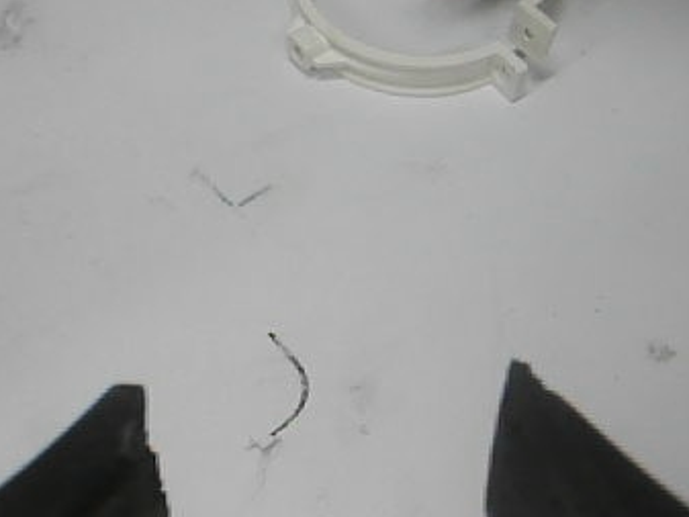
sensor-to-point at (458, 426) distance ... 0.371 m
straight-line distance the point at (227, 509) to the point at (614, 70) ... 0.266 m
the point at (528, 270)/the point at (411, 7) closer to camera ... the point at (528, 270)
